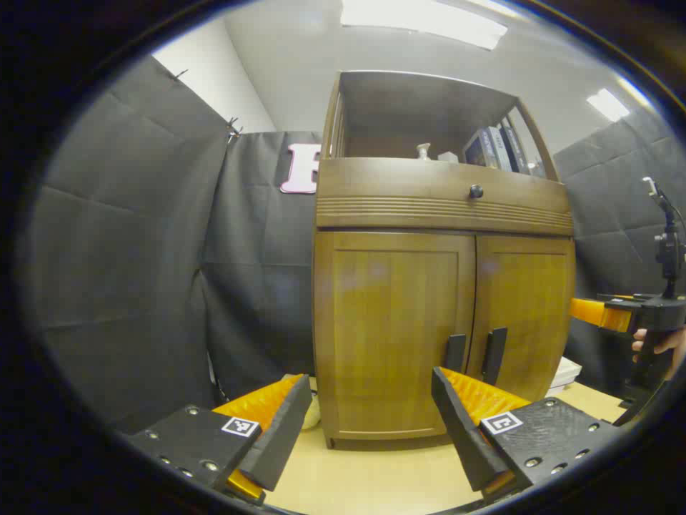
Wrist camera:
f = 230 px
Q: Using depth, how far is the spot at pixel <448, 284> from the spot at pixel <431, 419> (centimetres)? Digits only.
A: 31.7
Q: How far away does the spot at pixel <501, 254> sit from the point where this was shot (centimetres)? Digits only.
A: 32.4
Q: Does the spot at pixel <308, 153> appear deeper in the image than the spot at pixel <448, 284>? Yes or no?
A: yes
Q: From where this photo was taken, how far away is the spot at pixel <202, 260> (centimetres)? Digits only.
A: 80.1
